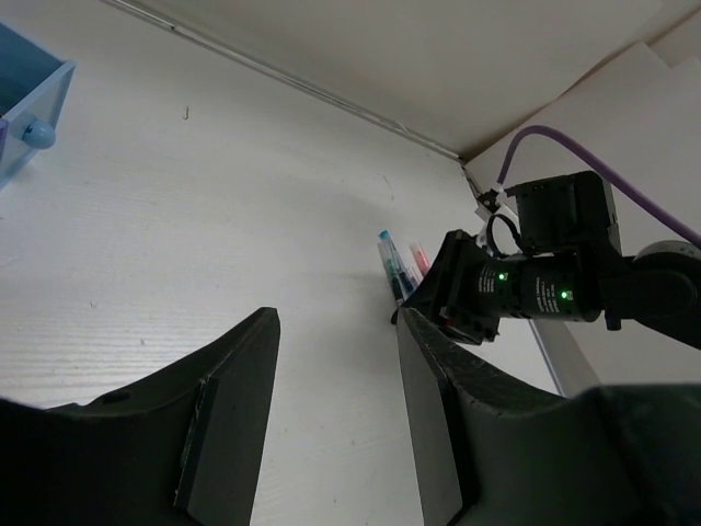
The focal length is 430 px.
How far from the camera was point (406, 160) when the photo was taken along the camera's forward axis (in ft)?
2.331

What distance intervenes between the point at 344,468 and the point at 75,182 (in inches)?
12.38

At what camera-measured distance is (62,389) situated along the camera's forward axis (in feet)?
0.854

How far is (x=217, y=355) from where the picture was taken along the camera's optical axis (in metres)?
0.099

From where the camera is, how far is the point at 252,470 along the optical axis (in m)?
0.111

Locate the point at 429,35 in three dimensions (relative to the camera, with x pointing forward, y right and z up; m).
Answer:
(0.614, 0.110, 0.337)

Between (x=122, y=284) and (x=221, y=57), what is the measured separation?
1.108 feet

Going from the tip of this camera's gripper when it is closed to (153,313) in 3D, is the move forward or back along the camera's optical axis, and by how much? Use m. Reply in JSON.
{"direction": "forward", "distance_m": 0.169}

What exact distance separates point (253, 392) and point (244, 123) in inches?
17.13

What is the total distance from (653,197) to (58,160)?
31.66 inches

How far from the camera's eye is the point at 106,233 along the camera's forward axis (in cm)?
32.2

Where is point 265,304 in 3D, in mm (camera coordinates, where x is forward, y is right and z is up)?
(389, -80, -32)

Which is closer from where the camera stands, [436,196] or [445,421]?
[445,421]

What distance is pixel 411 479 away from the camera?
401 mm

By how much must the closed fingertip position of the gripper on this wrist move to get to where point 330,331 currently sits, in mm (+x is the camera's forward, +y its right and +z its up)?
(273, -17, -45)

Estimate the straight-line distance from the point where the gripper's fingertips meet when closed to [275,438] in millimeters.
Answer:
225

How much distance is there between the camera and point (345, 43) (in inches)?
23.50

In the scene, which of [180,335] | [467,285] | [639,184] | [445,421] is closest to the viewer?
[445,421]

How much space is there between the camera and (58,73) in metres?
0.274

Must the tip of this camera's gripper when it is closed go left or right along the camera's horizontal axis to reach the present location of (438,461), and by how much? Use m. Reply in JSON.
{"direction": "right", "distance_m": 0.022}

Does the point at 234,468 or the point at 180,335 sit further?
the point at 180,335

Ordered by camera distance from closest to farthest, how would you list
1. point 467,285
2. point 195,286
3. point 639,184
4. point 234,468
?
point 234,468
point 195,286
point 467,285
point 639,184

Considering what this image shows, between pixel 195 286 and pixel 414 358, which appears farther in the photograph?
pixel 195 286

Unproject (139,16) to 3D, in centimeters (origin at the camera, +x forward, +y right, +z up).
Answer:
(46.4, -23.4, 27.6)

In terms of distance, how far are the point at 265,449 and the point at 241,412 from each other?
25.1 centimetres

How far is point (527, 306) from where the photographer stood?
37.1cm

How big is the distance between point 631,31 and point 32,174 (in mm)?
849
